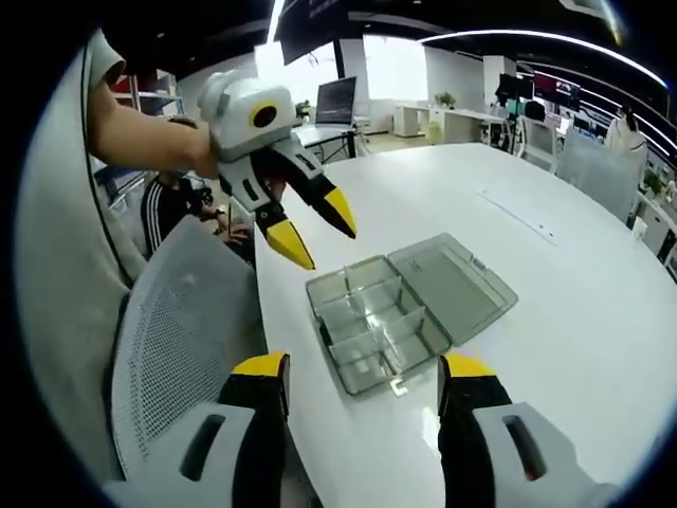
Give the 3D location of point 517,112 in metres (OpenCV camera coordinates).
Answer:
(2.757, -2.468, 2.418)

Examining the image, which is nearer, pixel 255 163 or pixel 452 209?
pixel 255 163

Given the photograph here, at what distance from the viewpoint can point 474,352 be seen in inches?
9.03

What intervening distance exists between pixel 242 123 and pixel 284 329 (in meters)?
0.256

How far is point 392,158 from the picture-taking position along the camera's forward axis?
0.809m

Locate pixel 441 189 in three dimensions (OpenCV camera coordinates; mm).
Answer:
(235, -185, 558)

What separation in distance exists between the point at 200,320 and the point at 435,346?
0.317 metres

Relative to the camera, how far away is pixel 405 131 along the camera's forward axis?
4.168 metres

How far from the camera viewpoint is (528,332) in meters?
0.228

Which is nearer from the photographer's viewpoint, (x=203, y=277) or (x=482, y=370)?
(x=482, y=370)

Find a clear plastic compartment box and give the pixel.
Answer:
[376,323]

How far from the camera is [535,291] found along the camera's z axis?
0.275 metres

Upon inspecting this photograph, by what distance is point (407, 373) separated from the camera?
18.9 cm

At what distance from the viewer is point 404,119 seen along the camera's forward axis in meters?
3.990

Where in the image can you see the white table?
(571, 349)

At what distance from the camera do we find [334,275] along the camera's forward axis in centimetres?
29.9

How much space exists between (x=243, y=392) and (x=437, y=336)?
0.214 meters

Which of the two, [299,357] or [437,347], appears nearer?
[437,347]

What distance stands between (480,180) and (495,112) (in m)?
4.236
